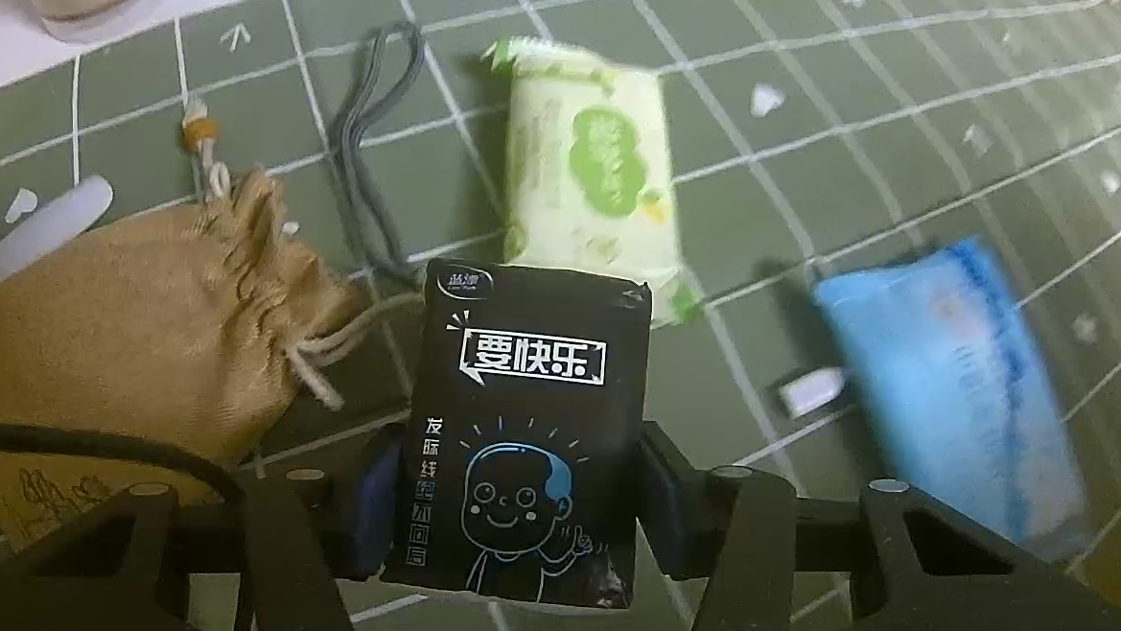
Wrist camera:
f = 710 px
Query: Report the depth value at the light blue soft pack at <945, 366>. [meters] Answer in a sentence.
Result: The light blue soft pack at <945, 366> sits 0.197 m from the camera.
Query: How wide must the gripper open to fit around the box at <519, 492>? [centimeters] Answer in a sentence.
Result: The box at <519, 492> measures 4.7 cm across.
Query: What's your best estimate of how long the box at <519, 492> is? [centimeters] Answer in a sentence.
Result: Physically, the box at <519, 492> is about 7.0 cm in length.
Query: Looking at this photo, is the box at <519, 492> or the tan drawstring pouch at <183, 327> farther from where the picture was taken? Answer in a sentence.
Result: Comparing the box at <519, 492> with the tan drawstring pouch at <183, 327>, the object at greater depth is the tan drawstring pouch.
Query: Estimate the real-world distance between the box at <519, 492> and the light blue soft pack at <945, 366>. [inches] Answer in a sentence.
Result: distance from the box at <519, 492> to the light blue soft pack at <945, 366> is roughly 5.8 in
